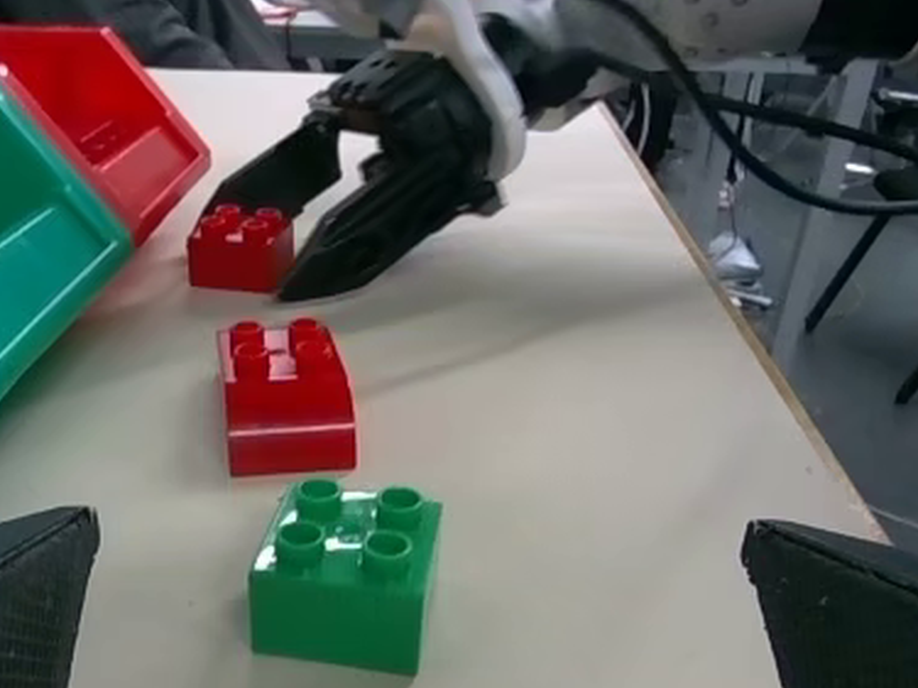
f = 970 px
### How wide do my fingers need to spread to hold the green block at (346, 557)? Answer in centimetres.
3.2 centimetres

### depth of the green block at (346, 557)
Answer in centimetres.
18.1 centimetres

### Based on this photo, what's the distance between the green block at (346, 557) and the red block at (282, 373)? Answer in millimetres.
87 millimetres

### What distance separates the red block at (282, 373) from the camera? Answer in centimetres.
25.4 centimetres

